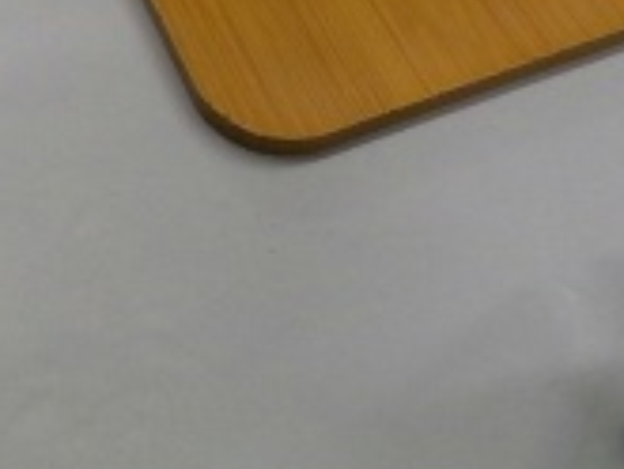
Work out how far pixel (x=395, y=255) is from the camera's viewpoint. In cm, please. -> 12.1
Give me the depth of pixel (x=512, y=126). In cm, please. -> 13.2
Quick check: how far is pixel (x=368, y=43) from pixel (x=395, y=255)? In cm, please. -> 3.3
